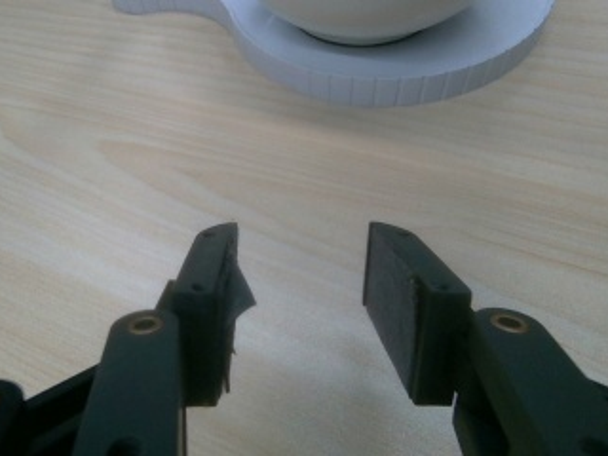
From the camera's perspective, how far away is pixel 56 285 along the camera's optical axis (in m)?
0.15

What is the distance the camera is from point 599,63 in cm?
20.0

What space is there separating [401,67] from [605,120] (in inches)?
3.35

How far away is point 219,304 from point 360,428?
7.5 cm

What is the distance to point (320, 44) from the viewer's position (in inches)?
7.73

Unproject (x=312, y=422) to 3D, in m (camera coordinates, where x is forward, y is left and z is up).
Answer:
(0.124, -0.002, -0.058)

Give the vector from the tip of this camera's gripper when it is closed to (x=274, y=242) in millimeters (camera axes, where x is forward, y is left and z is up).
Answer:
(46, 9, 1)

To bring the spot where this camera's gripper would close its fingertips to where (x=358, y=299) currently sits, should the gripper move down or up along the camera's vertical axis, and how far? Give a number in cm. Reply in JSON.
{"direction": "down", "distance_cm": 1.8}

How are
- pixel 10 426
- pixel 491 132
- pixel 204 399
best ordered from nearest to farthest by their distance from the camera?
pixel 10 426, pixel 204 399, pixel 491 132

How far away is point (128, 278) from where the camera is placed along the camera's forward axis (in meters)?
0.15

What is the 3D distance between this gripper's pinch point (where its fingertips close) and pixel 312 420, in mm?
53

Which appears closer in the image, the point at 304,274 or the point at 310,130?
the point at 304,274

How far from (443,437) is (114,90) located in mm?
213

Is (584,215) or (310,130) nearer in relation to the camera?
(584,215)

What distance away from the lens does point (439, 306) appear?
7.3cm

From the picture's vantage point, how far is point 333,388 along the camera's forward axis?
0.424 ft

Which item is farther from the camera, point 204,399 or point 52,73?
point 52,73

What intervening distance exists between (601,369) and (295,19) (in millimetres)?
166

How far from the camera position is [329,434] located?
4.83 inches

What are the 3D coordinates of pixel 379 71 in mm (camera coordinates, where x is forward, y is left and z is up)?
(185, -32, 69)

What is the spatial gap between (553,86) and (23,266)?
240 millimetres

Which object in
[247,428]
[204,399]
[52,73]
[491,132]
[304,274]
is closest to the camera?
[204,399]

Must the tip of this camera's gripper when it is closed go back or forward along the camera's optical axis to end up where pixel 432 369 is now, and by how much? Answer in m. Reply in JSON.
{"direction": "back", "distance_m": 0.036}

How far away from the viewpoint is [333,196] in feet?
0.55

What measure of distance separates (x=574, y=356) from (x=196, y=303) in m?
0.12

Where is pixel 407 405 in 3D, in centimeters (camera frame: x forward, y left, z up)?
(12.6, -3.0, -5.3)

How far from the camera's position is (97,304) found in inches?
5.79
